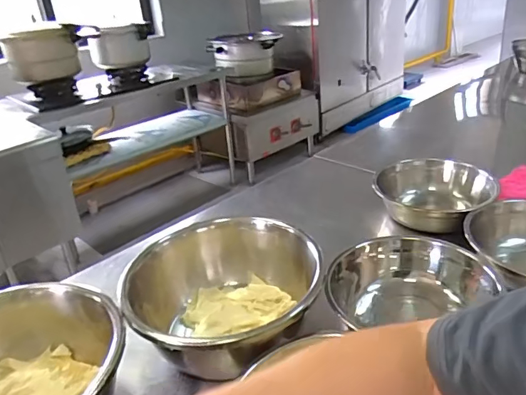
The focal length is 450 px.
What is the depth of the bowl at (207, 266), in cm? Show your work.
Endpoints: (117, 291), (319, 291)
True size ≈ 32.8 cm
Size in pixels = 319 - 117 = 202 px
Distance from the camera = focal length · true size / size in pixels = 450 · 32.8 / 202 = 73.1 cm
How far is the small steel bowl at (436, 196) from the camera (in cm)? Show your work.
Endpoints: (372, 185), (496, 198)
True size ≈ 28.3 cm
Size in pixels = √((496 - 372)² + (198 - 185)²) = 125 px
Distance from the camera = focal length · true size / size in pixels = 450 · 28.3 / 125 = 101.9 cm
